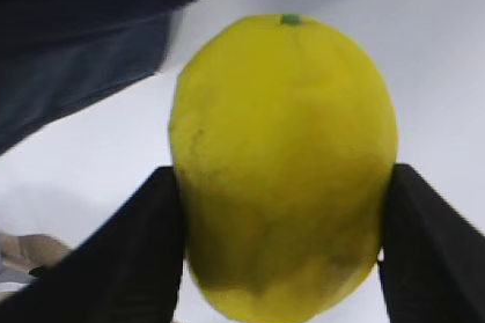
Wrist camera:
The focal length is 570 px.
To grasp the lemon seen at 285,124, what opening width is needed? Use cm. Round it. 4 cm
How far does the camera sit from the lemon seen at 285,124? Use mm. 103 mm
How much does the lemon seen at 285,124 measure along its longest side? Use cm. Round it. 6 cm
